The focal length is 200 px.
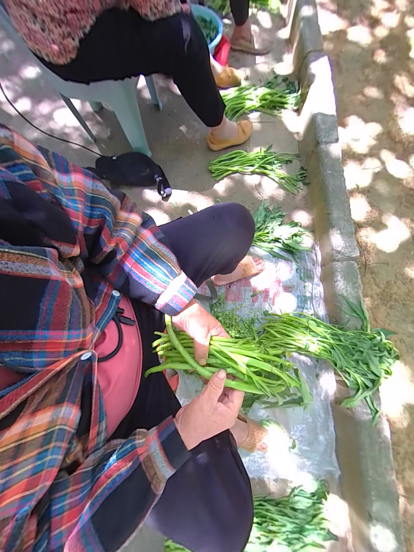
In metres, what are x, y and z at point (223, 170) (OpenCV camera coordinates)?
(0.077, -0.504, 0.933)

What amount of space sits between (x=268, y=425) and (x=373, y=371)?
0.411 meters

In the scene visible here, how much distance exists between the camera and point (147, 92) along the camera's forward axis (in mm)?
1043

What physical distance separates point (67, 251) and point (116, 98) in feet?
2.456

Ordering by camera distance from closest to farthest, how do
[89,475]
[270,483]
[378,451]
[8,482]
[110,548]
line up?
[8,482] < [110,548] < [89,475] < [378,451] < [270,483]

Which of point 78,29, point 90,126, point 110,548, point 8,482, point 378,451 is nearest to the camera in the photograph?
point 8,482

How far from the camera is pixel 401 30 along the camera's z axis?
1132 millimetres

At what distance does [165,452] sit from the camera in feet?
0.859

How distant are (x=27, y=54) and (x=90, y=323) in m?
1.677

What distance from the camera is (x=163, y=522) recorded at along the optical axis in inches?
12.05

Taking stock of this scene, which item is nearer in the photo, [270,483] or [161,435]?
[161,435]

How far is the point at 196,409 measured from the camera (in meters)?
0.273

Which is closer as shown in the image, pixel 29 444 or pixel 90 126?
pixel 29 444

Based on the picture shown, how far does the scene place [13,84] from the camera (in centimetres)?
103.1

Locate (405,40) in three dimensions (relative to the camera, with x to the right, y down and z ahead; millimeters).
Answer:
(1112, -1322, 1104)

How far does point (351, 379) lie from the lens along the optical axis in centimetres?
65.6

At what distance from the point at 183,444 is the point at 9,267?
294 mm

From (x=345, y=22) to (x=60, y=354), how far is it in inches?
90.92

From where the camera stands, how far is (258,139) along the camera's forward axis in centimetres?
105.7

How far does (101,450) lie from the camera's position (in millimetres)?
279

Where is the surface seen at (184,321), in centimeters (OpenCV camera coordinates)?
(-3.7, 7.6, 32.7)

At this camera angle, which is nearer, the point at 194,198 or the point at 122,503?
the point at 122,503

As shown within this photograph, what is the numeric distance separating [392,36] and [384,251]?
4.237ft
